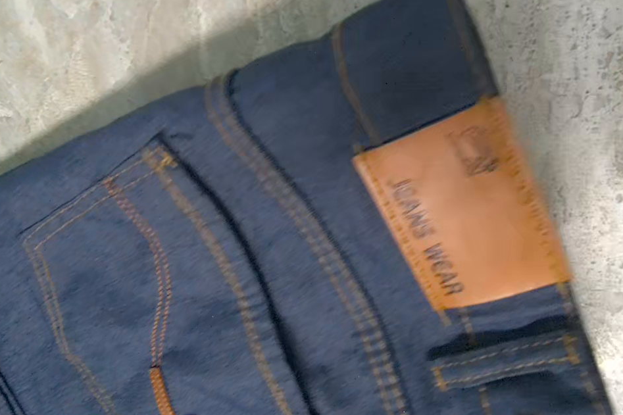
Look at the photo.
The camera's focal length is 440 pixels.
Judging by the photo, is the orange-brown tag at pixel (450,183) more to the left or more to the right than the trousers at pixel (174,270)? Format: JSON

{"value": "right"}

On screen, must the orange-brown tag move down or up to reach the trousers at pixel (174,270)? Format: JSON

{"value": "down"}

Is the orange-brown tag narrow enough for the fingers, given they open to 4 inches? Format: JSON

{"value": true}

